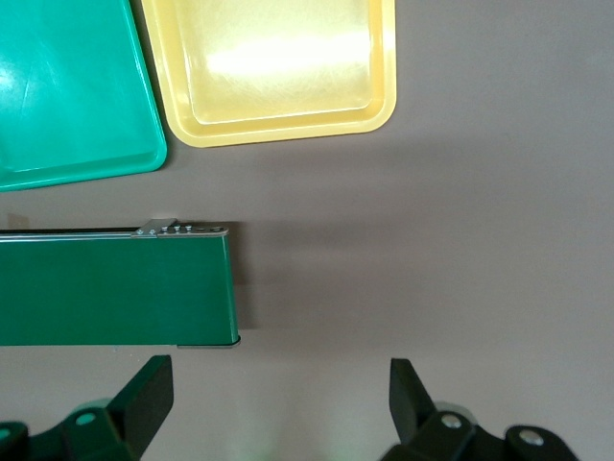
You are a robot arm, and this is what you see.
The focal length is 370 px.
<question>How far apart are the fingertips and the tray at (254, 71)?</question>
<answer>37.3 centimeters</answer>
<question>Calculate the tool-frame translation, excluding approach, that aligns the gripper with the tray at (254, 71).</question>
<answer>5.1 centimeters left and 21.6 centimeters up</answer>
